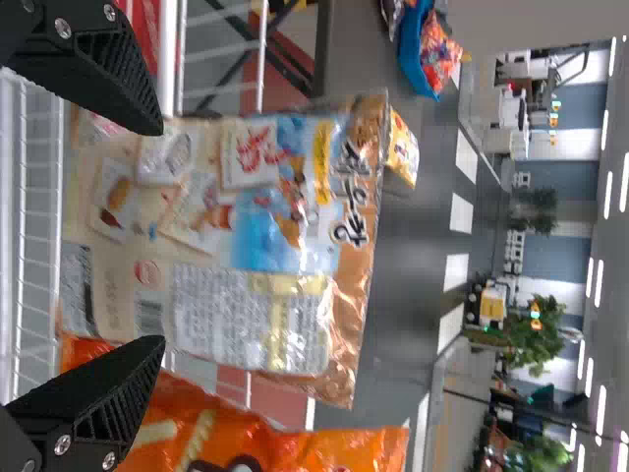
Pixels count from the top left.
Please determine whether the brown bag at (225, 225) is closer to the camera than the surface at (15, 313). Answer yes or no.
Yes
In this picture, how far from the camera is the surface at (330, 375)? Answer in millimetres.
Approximately 213 millimetres
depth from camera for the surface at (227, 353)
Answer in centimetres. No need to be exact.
Approximately 21 centimetres
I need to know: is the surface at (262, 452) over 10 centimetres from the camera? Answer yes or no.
Yes
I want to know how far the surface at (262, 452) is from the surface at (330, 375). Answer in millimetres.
Approximately 54 millimetres
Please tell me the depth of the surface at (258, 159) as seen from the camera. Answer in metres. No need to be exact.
Approximately 0.19 metres
